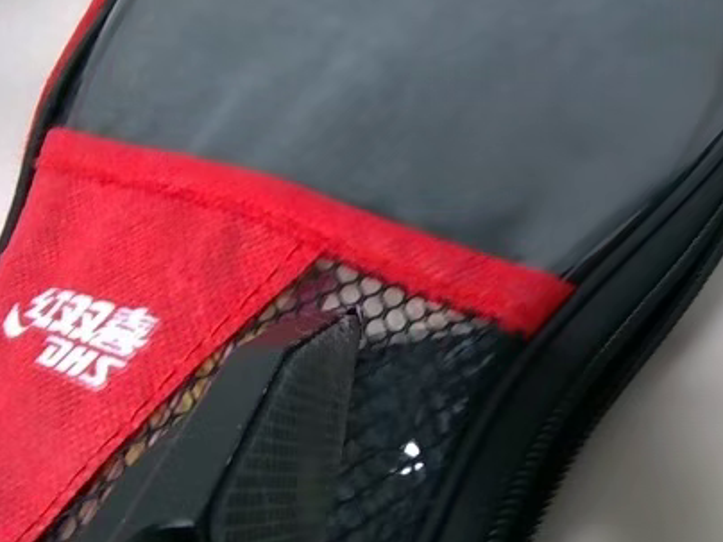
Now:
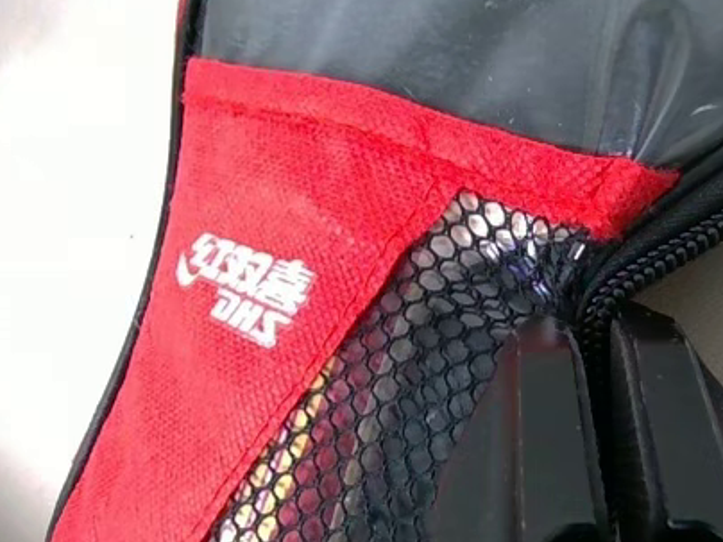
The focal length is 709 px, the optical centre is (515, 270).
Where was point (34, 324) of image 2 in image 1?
out of view
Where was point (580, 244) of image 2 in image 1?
moved
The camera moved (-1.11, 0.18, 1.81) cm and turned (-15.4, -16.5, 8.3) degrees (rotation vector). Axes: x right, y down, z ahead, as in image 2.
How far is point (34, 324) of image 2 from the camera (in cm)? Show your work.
Same point in image 1: out of view, so can't triangulate
Depth by eye ≈ 19.3 cm
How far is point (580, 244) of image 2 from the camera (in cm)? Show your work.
Same point in image 1: it moved, so can't triangulate
Depth by eye ≈ 9.2 cm
